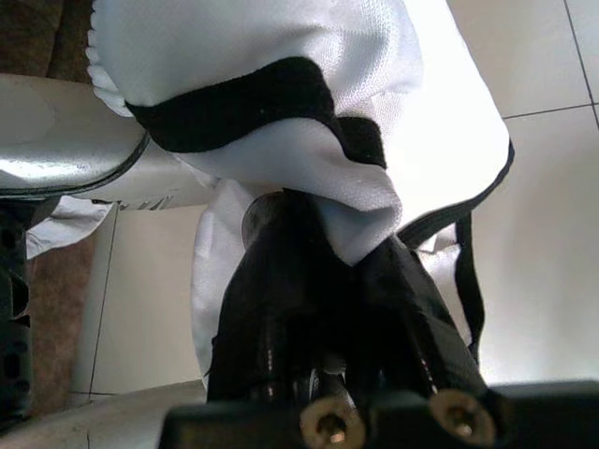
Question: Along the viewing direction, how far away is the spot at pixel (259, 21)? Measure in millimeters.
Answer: 60 millimeters

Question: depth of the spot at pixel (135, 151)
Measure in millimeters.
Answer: 258 millimeters

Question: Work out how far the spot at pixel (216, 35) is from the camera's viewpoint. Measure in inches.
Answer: 2.4 inches

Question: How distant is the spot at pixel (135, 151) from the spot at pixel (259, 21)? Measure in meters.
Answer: 0.225 meters

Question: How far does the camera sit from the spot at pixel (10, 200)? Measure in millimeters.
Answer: 249 millimeters

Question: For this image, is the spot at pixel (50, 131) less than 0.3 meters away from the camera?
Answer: Yep

